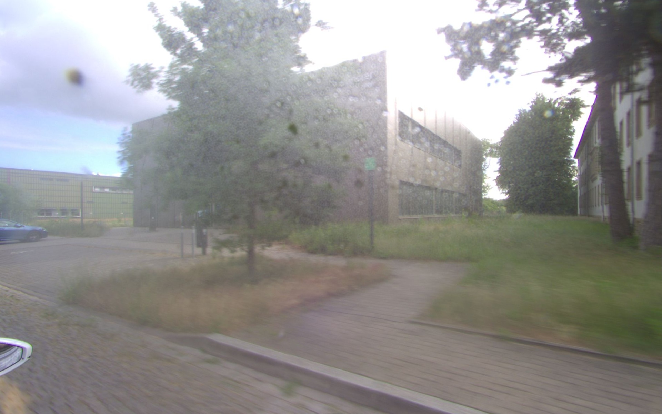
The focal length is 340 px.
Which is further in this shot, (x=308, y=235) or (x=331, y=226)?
(x=331, y=226)

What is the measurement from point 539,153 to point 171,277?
156 feet

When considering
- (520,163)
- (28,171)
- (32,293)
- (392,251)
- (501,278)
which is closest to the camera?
(501,278)

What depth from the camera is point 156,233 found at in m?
23.3

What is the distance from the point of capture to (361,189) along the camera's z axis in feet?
64.6

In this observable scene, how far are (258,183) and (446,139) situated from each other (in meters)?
26.2

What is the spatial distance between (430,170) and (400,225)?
9234mm

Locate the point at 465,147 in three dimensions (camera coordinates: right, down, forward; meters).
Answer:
(14.18, -6.68, 35.66)

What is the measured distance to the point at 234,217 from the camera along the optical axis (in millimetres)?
7225

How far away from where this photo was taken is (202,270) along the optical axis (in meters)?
8.67

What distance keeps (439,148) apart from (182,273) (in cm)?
2419

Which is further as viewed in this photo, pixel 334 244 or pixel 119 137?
pixel 334 244

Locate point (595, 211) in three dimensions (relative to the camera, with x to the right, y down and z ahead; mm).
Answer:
(31425, -217, 40268)

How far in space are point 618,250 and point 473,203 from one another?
1192 inches

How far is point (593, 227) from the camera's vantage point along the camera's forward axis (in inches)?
776

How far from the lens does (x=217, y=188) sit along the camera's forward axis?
20.8 feet

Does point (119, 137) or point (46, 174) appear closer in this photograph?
point (119, 137)

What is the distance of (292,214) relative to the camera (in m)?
9.15

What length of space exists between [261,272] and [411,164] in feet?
55.0

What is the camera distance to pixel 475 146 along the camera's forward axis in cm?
4020

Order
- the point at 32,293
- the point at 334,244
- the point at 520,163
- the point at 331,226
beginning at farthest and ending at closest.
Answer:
the point at 520,163, the point at 331,226, the point at 334,244, the point at 32,293

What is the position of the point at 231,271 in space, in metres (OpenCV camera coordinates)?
(-2.38, 1.33, 8.04)

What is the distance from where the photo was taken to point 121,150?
588cm
